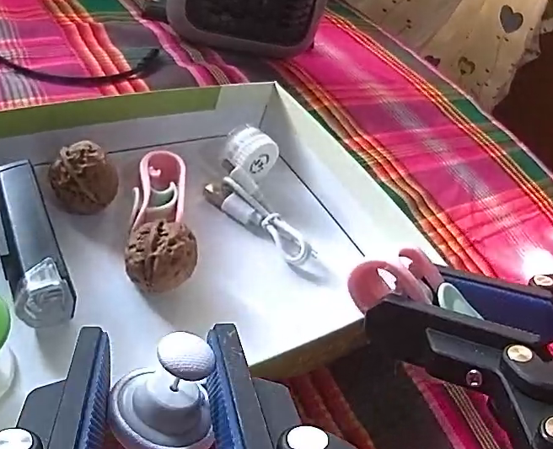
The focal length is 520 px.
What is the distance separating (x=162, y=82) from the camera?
1.031ft

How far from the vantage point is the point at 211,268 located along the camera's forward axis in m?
0.223

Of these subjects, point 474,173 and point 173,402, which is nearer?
point 173,402

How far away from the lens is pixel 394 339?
14.7cm

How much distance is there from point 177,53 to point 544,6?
2.609ft

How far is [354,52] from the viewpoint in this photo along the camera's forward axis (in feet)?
1.521

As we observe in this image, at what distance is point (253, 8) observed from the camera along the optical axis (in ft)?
1.146

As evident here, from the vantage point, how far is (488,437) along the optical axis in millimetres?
210

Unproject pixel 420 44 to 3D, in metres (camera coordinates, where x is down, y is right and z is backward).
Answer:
(-0.278, 0.238, -0.770)

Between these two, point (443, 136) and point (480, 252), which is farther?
point (443, 136)

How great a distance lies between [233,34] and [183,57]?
42 mm

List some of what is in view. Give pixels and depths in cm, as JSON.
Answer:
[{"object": "grey-white knob", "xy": [169, 398], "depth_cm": 10.4}]

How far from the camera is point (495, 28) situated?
2.825 feet

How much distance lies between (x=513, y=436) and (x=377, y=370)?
0.370 feet

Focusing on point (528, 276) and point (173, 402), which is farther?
point (528, 276)

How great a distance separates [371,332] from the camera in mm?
151

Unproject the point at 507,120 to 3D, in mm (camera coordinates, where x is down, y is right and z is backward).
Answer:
(-216, 513, -1038)

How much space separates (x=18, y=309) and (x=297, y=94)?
0.259 meters
